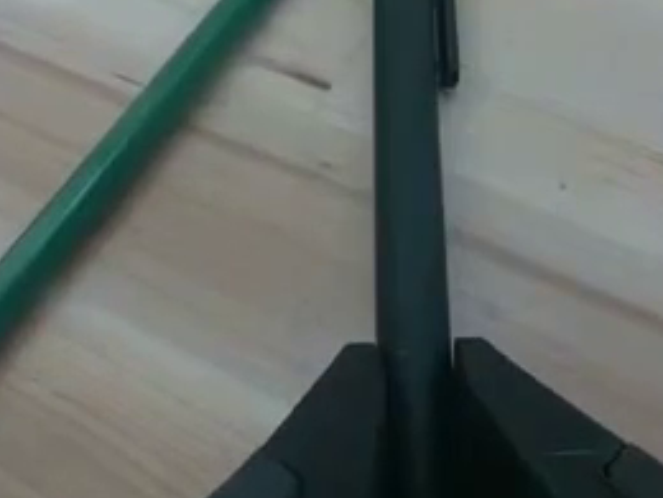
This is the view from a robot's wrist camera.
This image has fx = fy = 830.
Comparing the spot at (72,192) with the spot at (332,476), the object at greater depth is the spot at (72,192).
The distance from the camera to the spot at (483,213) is 12.6cm.
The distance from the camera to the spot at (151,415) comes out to 11.5cm.
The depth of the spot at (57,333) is 12.2cm.
